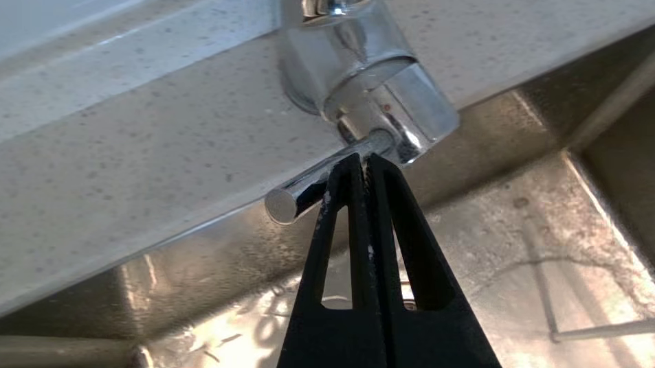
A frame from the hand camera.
How much distance separates the camera from the spot at pixel 227,107? In meters, please.
=> 0.292 m.
How far do you reckon the spot at pixel 71,170 is from the spot at pixel 227,107? In meters, please.
=> 0.107 m.
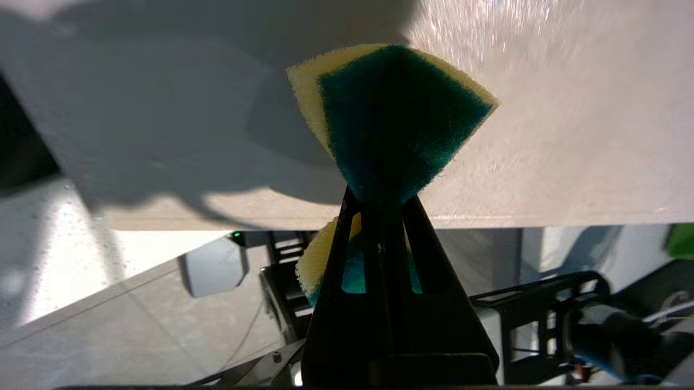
How much distance separates the camera from the spot at pixel 582,352? In meters, please.
=> 0.486 m.
How far do you reckon the spot at pixel 582,352 is from the spot at pixel 553,352? In meters, please.
=> 0.042 m.
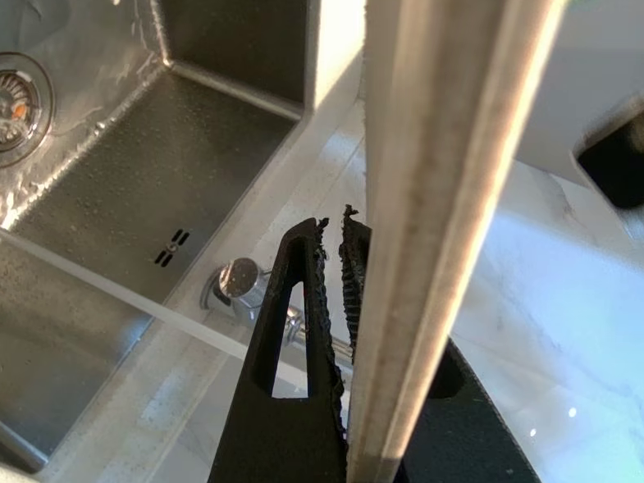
How much distance separates the camera from the steel sink seen at 106,172? In meters, please.
=> 0.552 m.
How far do you reckon the spot at pixel 179,132 is from the steel sink seen at 106,172? In meters, please.
=> 0.093 m.
